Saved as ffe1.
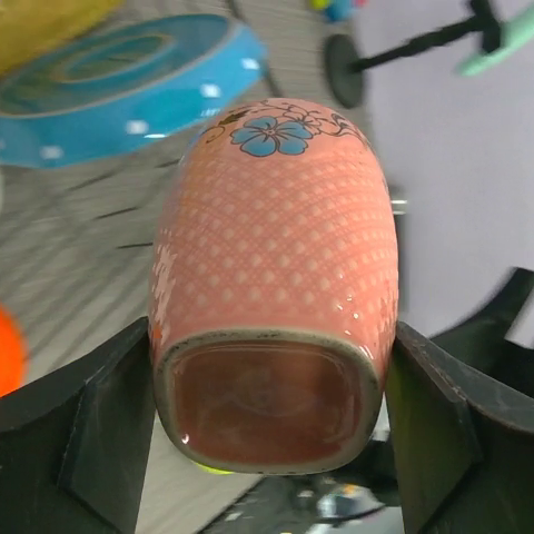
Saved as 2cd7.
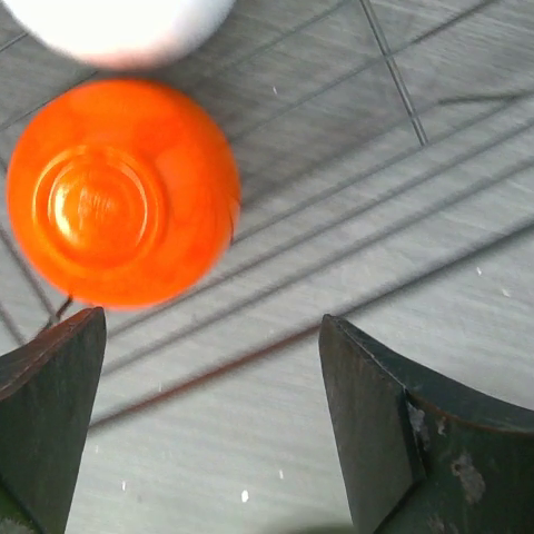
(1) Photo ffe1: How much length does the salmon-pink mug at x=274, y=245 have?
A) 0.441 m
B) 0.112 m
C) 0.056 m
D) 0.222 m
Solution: B) 0.112 m
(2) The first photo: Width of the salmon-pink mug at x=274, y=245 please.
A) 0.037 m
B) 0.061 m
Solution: B) 0.061 m
